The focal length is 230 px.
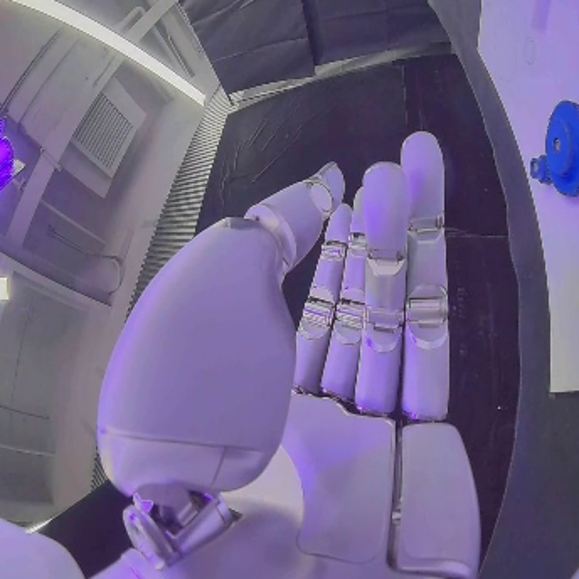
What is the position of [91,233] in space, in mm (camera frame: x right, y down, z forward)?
(-1366, -283, 1194)

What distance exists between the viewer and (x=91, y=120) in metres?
1.04

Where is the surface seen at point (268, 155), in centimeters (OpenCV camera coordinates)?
(-9.2, -48.7, 96.4)

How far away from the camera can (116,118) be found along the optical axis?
1.19 meters

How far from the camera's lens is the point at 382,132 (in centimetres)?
75.8

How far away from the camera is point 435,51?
0.72m

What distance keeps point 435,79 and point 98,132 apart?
2051 mm

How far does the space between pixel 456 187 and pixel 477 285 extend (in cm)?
26.9

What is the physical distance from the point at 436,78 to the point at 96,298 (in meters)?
2.17

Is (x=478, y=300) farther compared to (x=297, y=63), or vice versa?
(x=297, y=63)

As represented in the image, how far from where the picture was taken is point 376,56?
0.86m

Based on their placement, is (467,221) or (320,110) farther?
(320,110)

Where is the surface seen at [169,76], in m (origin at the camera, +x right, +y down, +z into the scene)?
(-0.849, -1.203, 1.192)

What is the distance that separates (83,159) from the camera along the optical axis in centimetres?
107.6

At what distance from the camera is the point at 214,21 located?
78.7 cm

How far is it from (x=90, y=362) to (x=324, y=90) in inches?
76.54

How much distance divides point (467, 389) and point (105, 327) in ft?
6.18

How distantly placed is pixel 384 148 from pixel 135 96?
1.83 meters

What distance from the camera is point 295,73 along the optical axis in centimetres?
101.4

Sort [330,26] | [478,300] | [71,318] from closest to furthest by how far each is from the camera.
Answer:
[478,300] < [330,26] < [71,318]

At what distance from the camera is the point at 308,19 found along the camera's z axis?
2.521 feet

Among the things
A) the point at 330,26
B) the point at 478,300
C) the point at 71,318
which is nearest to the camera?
the point at 478,300

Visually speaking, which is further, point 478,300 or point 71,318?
point 71,318
